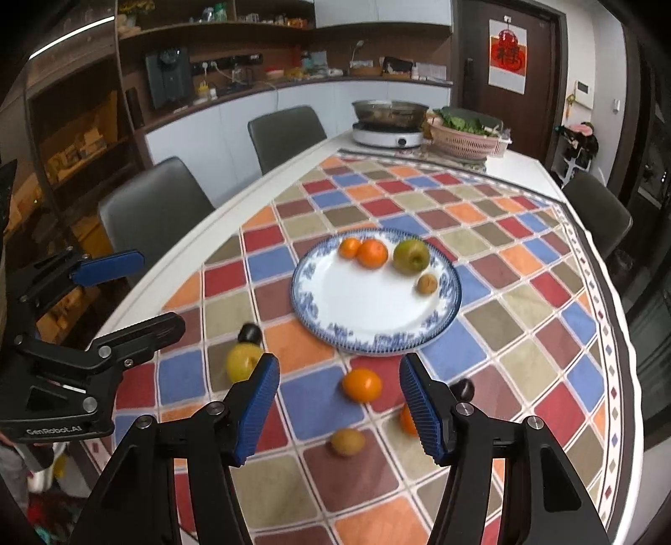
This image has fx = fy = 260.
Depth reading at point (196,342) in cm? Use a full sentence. From the viewpoint of this photo, point (196,342) is 29 cm away.
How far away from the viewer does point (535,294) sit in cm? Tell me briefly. The distance between the lens and point (535,294) is 31 cm.
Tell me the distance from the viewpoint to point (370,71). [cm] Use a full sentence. The distance between the camera and point (370,71) comes out to 149 cm.
